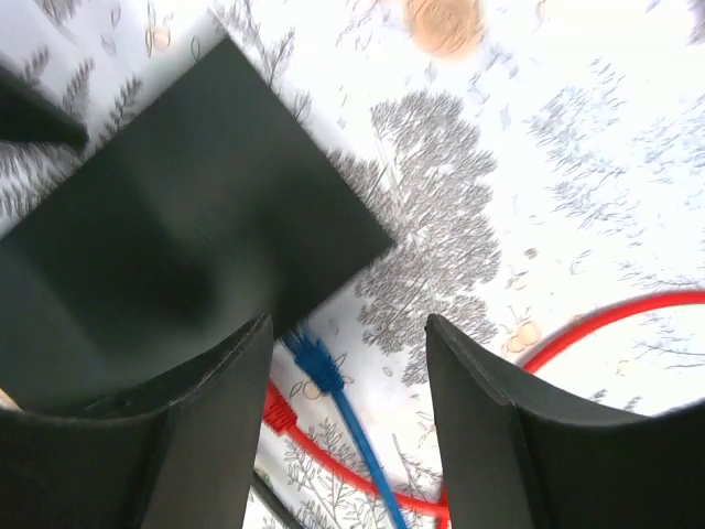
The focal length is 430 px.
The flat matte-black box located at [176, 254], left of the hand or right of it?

Left, that's it.

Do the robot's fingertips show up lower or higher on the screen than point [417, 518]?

The robot's fingertips are higher in the photo.

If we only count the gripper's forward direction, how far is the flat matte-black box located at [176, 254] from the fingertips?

Estimated 2.8 cm.

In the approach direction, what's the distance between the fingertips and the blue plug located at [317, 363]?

Something like 1.2 cm.

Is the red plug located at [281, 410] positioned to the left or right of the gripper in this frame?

Left, as far as I can tell.

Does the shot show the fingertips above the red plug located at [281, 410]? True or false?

True.

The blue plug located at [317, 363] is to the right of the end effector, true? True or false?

false

